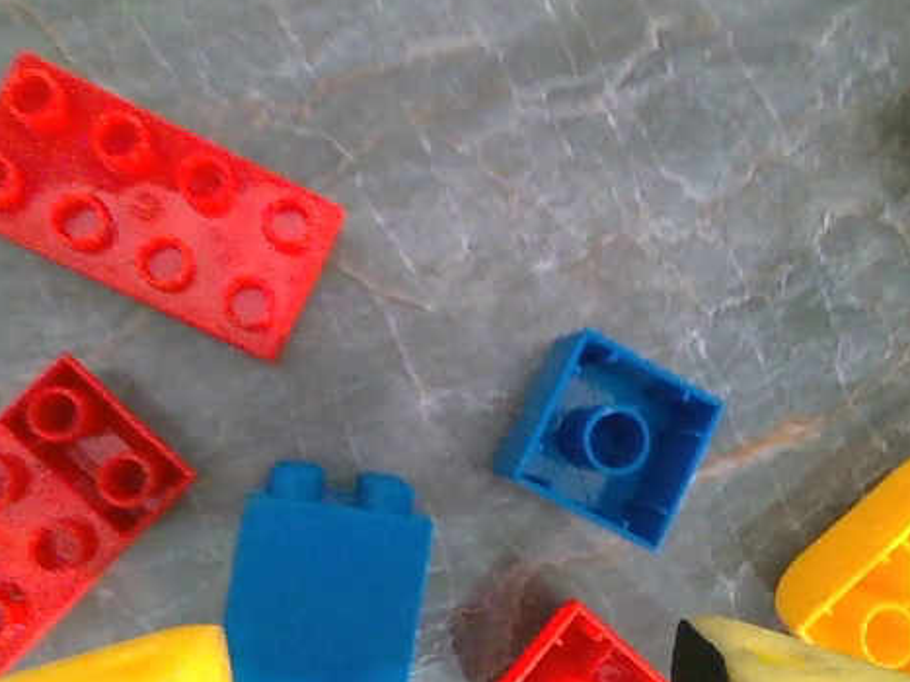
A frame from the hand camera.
Which way do you tap the blue brick at (326,583), left or right in this view, to close the gap between it and the red lego at (67,170)? Answer: Left
Would shoving the red lego at (67,170) rightward bring it closer to the middle of the picture? Answer: Yes
Picture a shutter sliding down over the image from the top. Which gets covered first: the red lego at (67,170) or the blue brick at (326,583)? Answer: The red lego
